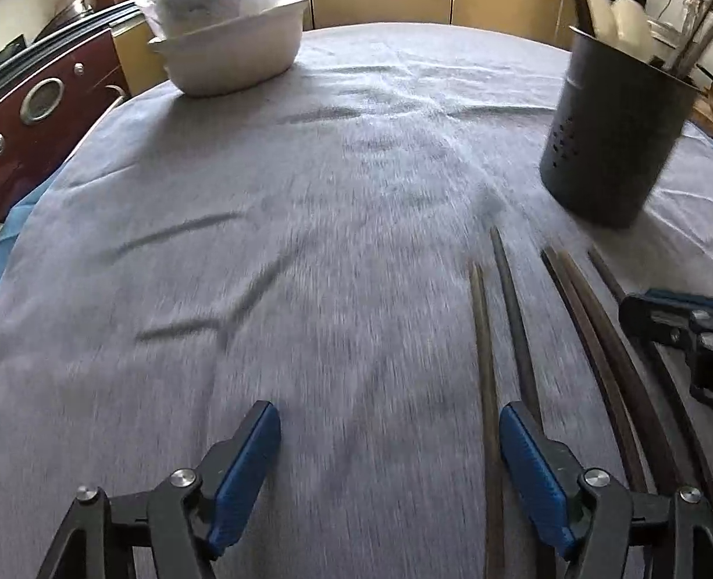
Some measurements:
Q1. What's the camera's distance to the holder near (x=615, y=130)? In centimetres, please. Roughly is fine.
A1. 13 centimetres

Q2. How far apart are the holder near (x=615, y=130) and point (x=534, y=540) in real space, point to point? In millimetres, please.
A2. 183 millimetres

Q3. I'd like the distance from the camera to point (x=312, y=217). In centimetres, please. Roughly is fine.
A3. 18 centimetres

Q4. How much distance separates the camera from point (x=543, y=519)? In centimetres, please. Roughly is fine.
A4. 7 centimetres

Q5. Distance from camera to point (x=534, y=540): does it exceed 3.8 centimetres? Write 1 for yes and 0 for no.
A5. 1

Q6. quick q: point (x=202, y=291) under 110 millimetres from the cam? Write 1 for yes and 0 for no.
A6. 0

